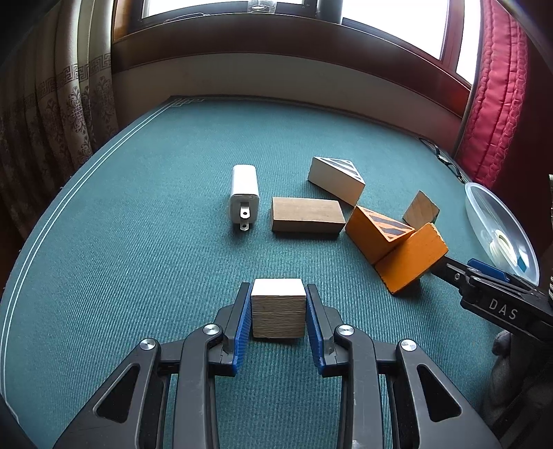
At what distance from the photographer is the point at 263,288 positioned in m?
0.117

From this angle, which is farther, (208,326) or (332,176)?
(332,176)

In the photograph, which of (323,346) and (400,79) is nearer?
(323,346)

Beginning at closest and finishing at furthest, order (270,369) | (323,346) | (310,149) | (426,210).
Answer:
(323,346) → (270,369) → (426,210) → (310,149)

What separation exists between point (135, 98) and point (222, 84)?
0.892 ft

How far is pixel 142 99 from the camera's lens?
427 millimetres

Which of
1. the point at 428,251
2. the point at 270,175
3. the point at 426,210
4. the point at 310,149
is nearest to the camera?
the point at 428,251

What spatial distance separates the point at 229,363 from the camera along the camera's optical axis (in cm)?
6.6

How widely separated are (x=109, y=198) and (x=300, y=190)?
20.8 cm

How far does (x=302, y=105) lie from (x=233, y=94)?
0.179m

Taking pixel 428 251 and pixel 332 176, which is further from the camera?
pixel 332 176

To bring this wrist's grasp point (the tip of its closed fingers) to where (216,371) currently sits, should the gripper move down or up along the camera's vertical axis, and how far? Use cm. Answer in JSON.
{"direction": "down", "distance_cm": 1.7}

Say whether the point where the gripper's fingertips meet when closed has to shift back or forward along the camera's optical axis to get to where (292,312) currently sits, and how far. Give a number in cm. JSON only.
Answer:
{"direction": "back", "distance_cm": 2.0}

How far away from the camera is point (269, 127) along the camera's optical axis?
1.044 feet

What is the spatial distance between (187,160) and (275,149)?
11.5 cm

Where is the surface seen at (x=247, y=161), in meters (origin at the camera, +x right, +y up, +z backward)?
(-0.035, 0.085, -0.239)

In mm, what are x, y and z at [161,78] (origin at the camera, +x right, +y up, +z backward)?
(-309, 416, -393)

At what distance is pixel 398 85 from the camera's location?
39.7cm

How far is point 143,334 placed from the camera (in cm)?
10.3

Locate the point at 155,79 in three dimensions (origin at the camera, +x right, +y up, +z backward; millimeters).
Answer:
(-328, 419, -391)

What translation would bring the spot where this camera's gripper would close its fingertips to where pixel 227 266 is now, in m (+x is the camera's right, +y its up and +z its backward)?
(-0.035, 0.012, -0.015)

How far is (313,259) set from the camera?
0.159m

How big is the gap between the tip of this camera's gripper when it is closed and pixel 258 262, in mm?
29

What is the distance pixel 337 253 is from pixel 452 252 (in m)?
0.155

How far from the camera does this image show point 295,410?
0.088m

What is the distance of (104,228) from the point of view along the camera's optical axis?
0.150m

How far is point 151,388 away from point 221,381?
0.058 m
